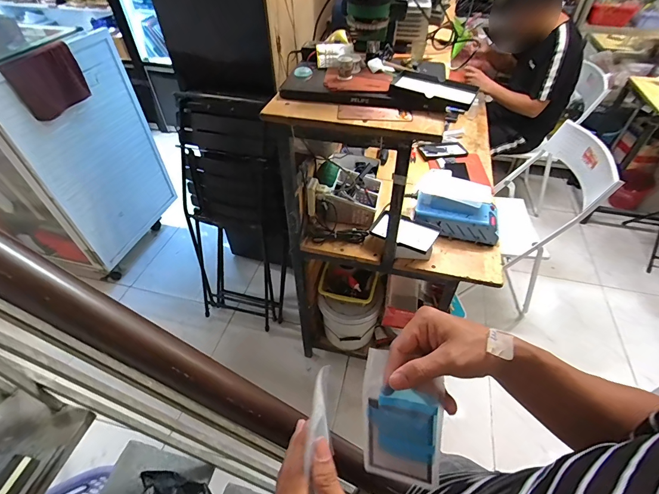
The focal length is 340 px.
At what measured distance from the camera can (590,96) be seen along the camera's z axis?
152.8 centimetres

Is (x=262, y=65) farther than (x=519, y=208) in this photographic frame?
No

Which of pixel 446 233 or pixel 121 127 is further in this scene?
pixel 121 127

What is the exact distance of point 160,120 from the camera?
2.56m

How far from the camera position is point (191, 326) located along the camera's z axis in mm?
1594

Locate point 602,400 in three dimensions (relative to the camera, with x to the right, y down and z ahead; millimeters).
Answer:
(273, 154, 341)

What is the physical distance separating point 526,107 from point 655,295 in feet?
3.31

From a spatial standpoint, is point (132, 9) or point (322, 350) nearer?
point (322, 350)

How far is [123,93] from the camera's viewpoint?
147.3cm

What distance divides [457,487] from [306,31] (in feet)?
4.08

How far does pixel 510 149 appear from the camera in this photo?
5.594 ft

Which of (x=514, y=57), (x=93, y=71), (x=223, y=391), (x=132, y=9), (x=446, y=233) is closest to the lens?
(x=223, y=391)

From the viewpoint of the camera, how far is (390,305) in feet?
3.81

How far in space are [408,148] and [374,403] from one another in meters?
0.52

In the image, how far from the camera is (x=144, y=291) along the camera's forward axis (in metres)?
1.79

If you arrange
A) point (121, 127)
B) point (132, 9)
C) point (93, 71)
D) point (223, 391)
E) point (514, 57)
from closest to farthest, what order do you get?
1. point (223, 391)
2. point (93, 71)
3. point (121, 127)
4. point (514, 57)
5. point (132, 9)

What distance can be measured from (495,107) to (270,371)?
1577 millimetres

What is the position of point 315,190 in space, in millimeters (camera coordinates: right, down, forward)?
(-39, -156, 950)

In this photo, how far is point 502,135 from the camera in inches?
64.76

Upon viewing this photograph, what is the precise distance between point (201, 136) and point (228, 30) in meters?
0.39

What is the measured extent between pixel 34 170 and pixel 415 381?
4.898ft

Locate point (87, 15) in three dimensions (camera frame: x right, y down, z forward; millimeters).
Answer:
(-1468, -1404, 2113)

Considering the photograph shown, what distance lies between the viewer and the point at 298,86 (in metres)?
0.78
